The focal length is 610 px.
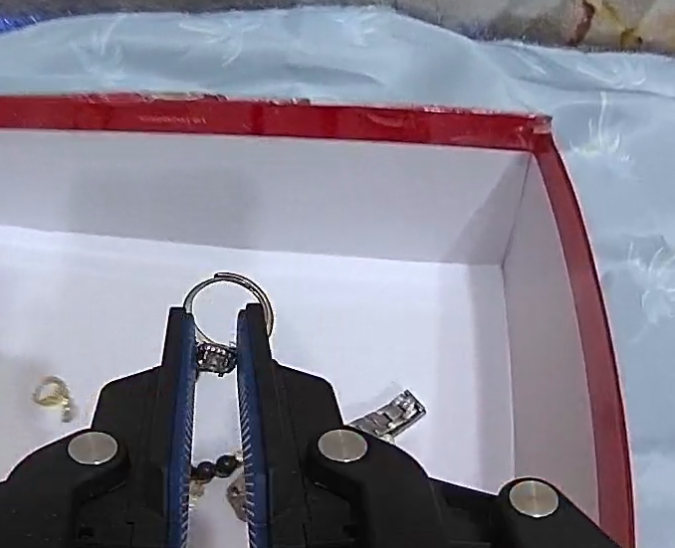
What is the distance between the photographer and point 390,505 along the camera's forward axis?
7.0cm

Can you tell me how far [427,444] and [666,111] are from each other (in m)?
0.232

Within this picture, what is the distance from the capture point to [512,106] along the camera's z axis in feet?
1.018

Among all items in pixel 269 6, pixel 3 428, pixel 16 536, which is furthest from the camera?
pixel 269 6

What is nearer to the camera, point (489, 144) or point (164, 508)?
point (164, 508)

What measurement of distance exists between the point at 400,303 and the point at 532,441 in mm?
97

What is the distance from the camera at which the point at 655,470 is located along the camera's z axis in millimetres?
233

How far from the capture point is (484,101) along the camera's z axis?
0.317 meters

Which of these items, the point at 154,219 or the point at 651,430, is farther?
the point at 154,219

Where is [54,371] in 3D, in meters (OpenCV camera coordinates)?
(-0.127, 0.048, 0.261)

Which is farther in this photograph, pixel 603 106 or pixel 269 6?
pixel 269 6

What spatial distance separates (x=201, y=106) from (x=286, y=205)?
62mm

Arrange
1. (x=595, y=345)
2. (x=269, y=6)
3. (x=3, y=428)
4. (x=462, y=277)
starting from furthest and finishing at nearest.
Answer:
1. (x=269, y=6)
2. (x=462, y=277)
3. (x=3, y=428)
4. (x=595, y=345)

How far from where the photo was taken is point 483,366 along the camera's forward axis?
0.268 m

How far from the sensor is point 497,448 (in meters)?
0.242

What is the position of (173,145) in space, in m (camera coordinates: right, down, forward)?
(-0.073, -0.057, 0.267)

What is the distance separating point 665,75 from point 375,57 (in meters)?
0.208

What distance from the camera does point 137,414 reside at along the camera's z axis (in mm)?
86

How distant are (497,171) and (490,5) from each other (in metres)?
0.160

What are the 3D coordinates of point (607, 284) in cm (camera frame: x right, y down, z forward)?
(13.7, 1.0, 29.1)

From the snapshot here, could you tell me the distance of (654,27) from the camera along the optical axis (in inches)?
14.20

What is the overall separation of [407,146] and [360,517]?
0.673ft

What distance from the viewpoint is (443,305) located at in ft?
0.955
